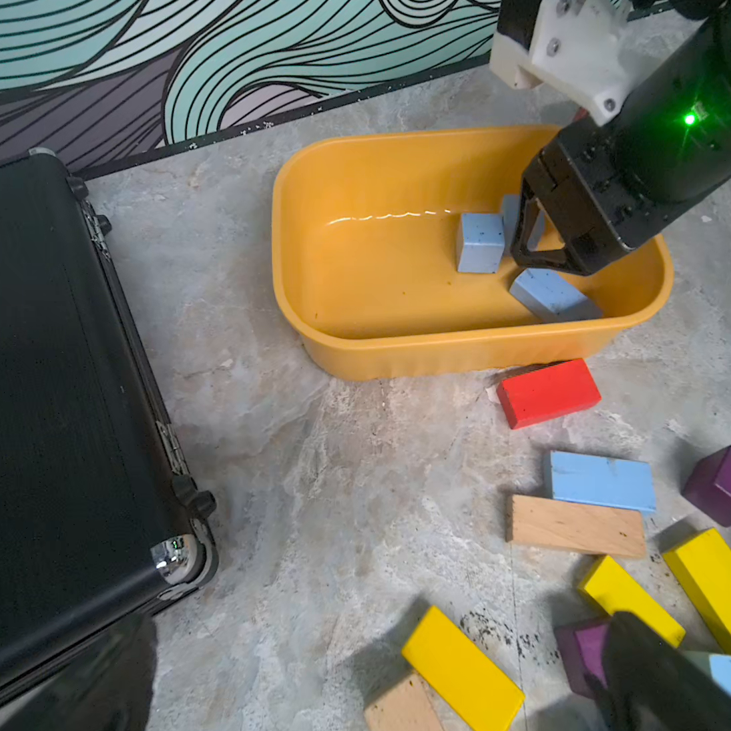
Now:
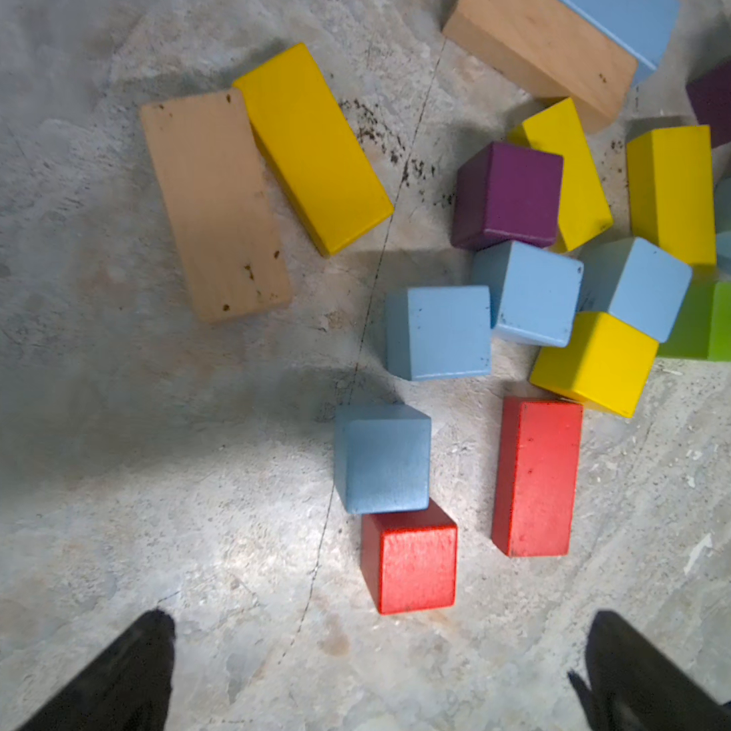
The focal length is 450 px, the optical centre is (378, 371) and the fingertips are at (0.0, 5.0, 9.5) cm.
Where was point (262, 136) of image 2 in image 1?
[430, 681]
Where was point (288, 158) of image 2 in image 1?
[447, 689]
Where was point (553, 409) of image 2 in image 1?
out of view
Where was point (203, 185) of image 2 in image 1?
out of view
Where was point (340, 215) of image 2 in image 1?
[492, 717]
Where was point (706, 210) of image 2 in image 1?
out of view
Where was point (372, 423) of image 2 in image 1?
out of view
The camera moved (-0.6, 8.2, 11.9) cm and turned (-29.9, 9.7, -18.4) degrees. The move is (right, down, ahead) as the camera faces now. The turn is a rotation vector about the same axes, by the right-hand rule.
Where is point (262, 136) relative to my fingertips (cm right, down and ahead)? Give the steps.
Match in image 1: (430, 681)
Lens distortion: small, but non-square pixels can throw off triangulation
Depth ≈ 14.9 cm
Right of the camera ≈ -3.9 cm
Down from the camera ≈ -7.3 cm
From the fingertips = (right, down, depth) − fingertips = (-3.9, -7.3, 14.9) − (0.0, 5.0, 9.5) = (-3.9, -12.3, 5.4) cm
Would the fingertips close on that exact spot? no
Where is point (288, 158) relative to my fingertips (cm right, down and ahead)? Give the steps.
Match in image 1: (447, 689)
Lens distortion: small, but non-square pixels can throw off triangulation
Depth ≈ 15.1 cm
Right of the camera ≈ -3.0 cm
Down from the camera ≈ -6.7 cm
From the fingertips = (right, down, depth) − fingertips = (-3.0, -6.7, 15.1) − (0.0, 5.0, 9.5) = (-3.0, -11.7, 5.6) cm
Would the fingertips close on that exact spot? no
